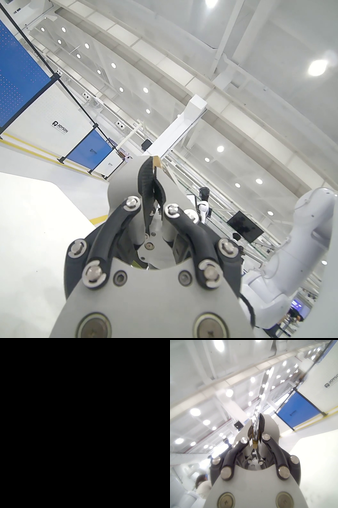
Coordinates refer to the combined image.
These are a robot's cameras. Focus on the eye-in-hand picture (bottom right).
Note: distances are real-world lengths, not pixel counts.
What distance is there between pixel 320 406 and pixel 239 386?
3071mm

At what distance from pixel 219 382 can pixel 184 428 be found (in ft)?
8.327

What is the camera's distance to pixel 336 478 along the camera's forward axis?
21.3 centimetres

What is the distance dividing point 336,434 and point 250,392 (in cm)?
426.6

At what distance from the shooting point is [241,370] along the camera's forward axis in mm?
2711

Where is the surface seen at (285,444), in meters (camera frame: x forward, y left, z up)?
(2.900, -1.206, -0.786)

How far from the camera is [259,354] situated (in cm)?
294.5

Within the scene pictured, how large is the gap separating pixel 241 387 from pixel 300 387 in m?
2.491

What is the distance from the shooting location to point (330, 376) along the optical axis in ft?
4.465

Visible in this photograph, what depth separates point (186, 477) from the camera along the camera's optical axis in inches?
153.85

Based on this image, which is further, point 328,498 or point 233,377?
point 233,377

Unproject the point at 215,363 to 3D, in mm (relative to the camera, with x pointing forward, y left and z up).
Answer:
(2277, 1207, 1874)

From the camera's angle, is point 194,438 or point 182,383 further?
point 194,438

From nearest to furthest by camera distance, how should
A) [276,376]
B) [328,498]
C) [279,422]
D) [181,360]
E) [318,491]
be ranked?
[328,498] → [318,491] → [181,360] → [279,422] → [276,376]

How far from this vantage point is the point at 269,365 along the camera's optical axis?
2.981 meters

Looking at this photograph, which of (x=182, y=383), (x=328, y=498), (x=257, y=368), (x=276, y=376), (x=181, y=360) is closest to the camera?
(x=328, y=498)

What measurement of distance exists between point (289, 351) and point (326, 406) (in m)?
3.542

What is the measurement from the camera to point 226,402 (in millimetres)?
2832

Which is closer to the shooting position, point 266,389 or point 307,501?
point 307,501

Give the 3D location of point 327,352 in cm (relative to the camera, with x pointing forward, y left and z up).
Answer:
(115.4, -136.8, 132.5)

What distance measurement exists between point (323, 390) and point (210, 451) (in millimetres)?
7289

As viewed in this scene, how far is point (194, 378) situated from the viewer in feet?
7.316

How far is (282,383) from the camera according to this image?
530.0cm
